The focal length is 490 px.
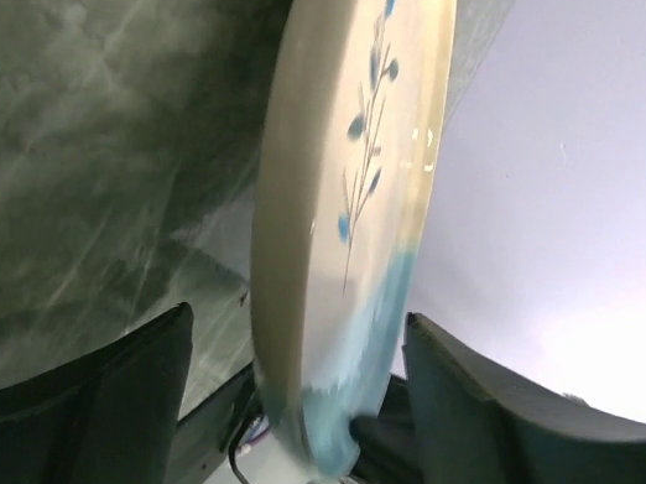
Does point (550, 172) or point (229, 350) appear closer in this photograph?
point (229, 350)

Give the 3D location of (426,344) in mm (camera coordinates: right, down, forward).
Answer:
(25, 25, 115)

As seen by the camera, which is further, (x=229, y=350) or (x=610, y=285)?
(x=610, y=285)

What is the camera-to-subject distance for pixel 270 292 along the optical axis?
10.3 centimetres

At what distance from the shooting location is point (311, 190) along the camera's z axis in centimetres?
9.6

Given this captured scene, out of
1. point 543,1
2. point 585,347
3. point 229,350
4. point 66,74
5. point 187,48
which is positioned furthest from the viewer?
point 585,347

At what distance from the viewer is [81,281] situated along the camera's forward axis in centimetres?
11.6

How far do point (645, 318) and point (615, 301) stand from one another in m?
0.039

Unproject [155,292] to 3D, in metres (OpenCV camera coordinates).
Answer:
(-0.053, 0.016, 0.152)

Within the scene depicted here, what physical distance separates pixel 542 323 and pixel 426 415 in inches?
22.89

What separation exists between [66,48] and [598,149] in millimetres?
622

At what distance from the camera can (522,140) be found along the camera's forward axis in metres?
0.599

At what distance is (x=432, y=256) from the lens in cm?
66.0

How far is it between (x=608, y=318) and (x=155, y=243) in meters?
0.624

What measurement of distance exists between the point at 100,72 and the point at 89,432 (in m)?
0.065

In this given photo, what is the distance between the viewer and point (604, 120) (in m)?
0.570

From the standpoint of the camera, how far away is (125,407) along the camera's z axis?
3.77 inches

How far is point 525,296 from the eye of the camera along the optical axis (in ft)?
2.066

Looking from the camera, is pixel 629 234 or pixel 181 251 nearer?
pixel 181 251

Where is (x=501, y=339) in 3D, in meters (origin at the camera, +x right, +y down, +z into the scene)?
(0.241, 0.132, 0.649)

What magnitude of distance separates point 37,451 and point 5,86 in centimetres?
5.5

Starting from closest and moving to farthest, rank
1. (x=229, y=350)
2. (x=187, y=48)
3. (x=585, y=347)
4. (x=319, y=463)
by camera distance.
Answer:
(x=187, y=48)
(x=319, y=463)
(x=229, y=350)
(x=585, y=347)

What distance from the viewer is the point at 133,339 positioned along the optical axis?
0.111 metres
